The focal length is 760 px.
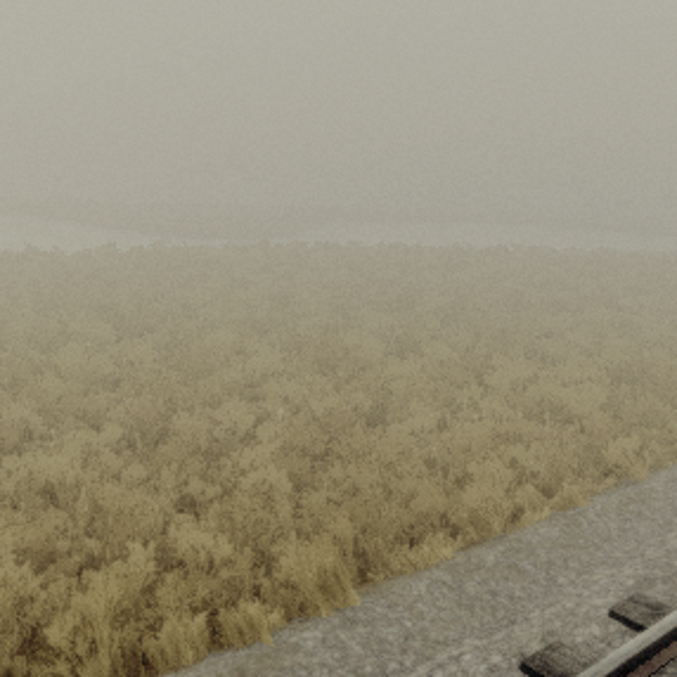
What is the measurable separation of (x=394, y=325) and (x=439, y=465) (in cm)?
856

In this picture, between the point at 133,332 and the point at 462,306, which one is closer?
the point at 133,332

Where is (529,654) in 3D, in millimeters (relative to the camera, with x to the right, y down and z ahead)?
(1246, 2044, 5663)

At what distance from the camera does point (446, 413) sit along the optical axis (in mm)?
12257

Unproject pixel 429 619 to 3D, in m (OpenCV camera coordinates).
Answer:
(0.65, 2.03, 6.23)

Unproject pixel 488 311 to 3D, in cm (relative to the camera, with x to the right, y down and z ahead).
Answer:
(390, -87, 2051)

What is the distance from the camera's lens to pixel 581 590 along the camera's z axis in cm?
662

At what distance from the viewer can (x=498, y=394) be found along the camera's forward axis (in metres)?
13.2

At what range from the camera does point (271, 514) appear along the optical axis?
8395 millimetres

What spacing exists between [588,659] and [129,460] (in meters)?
6.08

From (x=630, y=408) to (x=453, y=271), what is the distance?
16.1m

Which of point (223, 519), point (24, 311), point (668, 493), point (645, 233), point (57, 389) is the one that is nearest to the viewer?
point (223, 519)

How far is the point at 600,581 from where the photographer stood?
22.2 ft

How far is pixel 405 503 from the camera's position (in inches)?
348

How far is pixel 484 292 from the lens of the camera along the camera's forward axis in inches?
920

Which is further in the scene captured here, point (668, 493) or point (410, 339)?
point (410, 339)

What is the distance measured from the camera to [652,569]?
694 cm

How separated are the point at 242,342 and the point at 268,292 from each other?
6.01 meters

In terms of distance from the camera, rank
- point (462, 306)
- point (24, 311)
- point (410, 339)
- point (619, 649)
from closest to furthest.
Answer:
point (619, 649) → point (410, 339) → point (24, 311) → point (462, 306)

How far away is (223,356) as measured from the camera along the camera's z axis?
44.0 ft

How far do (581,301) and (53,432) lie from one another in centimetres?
1627

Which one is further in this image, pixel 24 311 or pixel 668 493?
pixel 24 311

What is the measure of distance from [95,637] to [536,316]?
15.9 m
